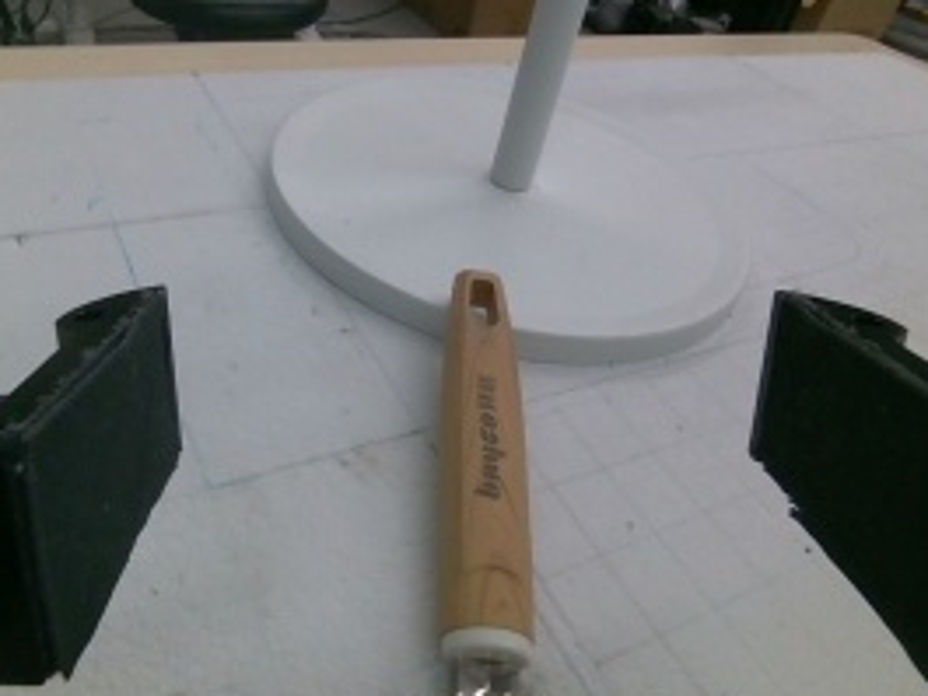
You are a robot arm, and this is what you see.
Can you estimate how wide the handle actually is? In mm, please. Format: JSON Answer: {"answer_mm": 20}
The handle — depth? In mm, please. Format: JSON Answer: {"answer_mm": 191}
